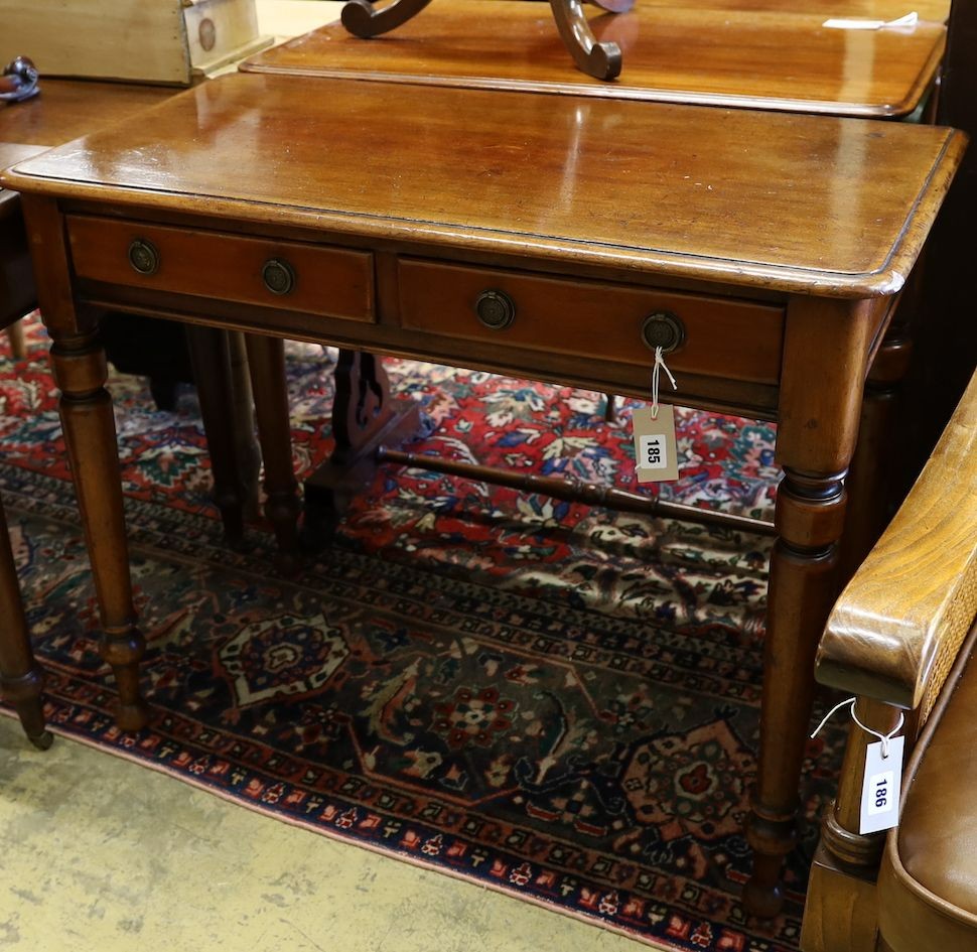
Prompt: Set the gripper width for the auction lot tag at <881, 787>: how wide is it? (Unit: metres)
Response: I'd estimate 0.033 m.

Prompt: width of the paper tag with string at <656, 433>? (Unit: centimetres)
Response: Something like 4.1 cm.

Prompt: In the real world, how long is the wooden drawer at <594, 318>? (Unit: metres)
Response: 0.379 m or so.

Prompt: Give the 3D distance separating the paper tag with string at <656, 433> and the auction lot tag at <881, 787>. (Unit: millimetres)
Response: approx 456 mm

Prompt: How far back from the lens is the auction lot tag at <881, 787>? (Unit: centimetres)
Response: Close to 161.1 cm.

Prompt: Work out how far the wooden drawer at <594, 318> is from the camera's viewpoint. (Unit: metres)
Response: Depth: 1.837 m.

